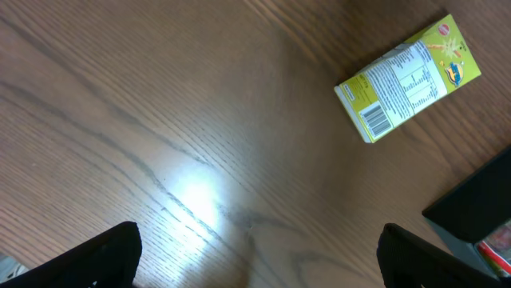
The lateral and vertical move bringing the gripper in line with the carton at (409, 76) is 170 millimeters right and 14 millimeters up.
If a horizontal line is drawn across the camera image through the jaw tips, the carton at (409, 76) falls above it.
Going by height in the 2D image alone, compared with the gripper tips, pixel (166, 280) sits lower.
